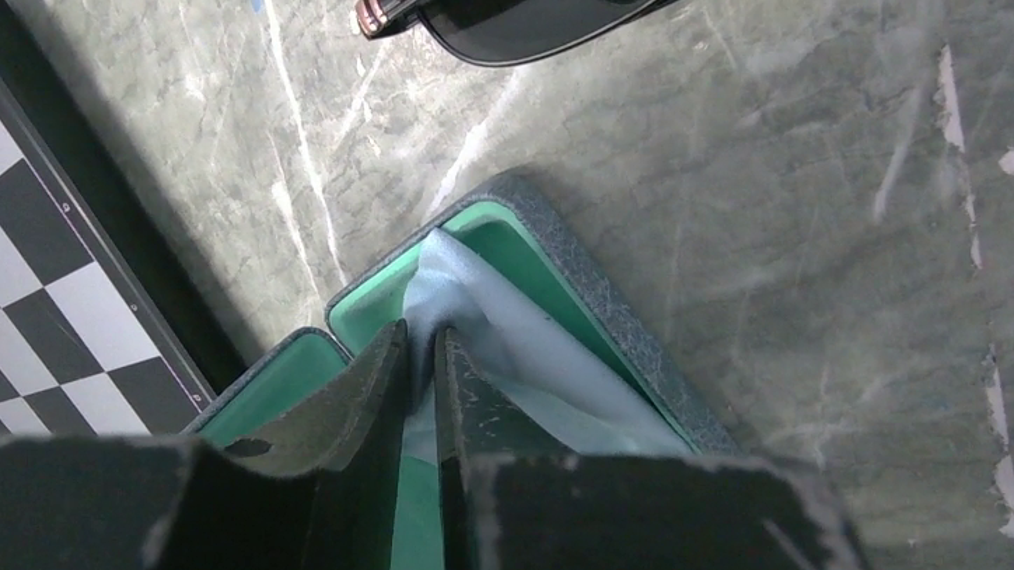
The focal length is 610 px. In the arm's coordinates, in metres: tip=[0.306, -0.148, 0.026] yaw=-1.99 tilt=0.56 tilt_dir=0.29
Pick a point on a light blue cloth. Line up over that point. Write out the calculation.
Light blue cloth: at (532, 360)
Going straight down, the gripper lands at: (447, 298)
Gap right in the picture: about 0.027 m
Gap up in the picture: about -0.004 m
Picture right, in the arm's axes = (cos(yaw), sin(yaw)) = (cos(-1.99), sin(-1.99)) = (-0.407, -0.913)
Picture up, in the arm's axes = (-sin(yaw), cos(yaw)) = (0.913, -0.407)
Move = gap right * picture right + gap up * picture up = 0.027 * (-0.407, -0.913) + (-0.004) * (0.913, -0.407) = (-0.015, -0.023) m
New position = tip + move = (0.306, -0.148) + (-0.015, -0.023) = (0.291, -0.171) m
Length of the move = sqrt((-0.015)^2 + (-0.023)^2) = 0.027 m
Lined up before moving (within 0.02 m)? 0.027 >= 0.02, so no
